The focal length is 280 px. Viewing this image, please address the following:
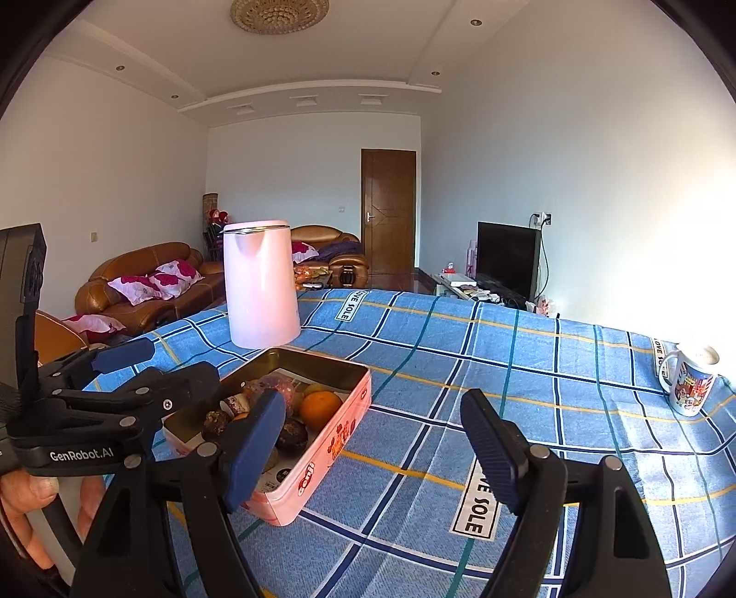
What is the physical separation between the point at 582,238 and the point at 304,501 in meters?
1.65

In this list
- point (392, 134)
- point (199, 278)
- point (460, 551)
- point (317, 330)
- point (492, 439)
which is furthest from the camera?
point (392, 134)

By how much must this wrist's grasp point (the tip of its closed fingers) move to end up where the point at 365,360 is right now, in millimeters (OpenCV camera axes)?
(-10, 30, 300)

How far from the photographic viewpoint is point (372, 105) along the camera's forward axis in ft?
11.06

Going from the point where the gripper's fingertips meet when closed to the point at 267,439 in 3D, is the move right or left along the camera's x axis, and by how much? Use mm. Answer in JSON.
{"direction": "left", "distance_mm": 39}

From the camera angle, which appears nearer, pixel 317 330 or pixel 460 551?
pixel 460 551

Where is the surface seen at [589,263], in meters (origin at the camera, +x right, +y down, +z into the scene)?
(1.151, -0.284, 1.143)

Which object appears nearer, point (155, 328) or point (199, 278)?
point (155, 328)

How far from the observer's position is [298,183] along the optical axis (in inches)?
154.12

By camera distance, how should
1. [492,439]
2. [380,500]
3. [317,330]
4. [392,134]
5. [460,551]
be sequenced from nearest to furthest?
[492,439], [460,551], [380,500], [317,330], [392,134]

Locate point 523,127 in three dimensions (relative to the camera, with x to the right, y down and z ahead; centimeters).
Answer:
(109.0, -135.6, 146.5)

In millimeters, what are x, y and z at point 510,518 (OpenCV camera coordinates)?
(114, 164, 167)

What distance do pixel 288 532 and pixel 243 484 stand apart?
15.4 cm

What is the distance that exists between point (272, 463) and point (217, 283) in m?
2.86

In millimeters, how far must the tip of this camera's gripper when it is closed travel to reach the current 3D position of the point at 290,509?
135

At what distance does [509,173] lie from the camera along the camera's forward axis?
179.4 centimetres

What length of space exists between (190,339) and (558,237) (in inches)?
70.99

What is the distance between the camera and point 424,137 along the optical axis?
3711 millimetres

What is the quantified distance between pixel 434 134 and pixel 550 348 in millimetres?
3914

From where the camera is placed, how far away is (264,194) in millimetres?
3887

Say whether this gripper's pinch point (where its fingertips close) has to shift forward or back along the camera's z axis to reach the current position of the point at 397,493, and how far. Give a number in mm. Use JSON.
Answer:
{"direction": "forward", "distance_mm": 77}

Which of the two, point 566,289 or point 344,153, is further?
point 344,153

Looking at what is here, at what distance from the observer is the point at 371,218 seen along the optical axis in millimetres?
4295

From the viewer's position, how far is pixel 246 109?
119.65 inches

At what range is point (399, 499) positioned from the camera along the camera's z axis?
198 millimetres

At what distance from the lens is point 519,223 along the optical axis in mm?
1777

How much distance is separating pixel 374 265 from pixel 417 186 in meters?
1.50
